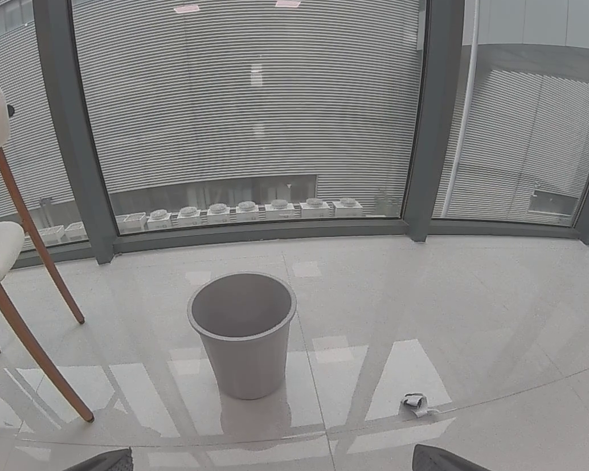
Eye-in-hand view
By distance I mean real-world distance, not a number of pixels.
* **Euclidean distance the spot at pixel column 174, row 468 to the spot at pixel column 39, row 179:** 1.35 m
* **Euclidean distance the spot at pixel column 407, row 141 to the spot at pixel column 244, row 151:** 0.74 m
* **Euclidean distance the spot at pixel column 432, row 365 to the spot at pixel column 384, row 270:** 0.47 m
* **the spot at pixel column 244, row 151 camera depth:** 1.27 m
